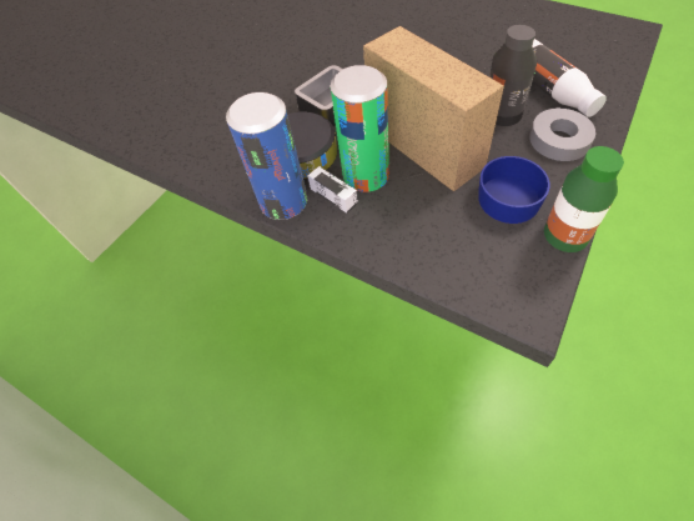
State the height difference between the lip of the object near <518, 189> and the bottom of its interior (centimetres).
3
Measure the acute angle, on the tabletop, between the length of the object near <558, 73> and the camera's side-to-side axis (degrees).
62
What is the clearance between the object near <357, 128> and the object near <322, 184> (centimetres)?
1
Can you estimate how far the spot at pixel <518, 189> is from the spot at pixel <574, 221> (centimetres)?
10
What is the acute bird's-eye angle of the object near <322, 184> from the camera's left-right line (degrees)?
42
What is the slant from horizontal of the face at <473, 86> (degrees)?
0
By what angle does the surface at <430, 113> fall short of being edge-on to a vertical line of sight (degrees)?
0
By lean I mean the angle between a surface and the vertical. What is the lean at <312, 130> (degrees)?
90
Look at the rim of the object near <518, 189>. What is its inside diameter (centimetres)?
7
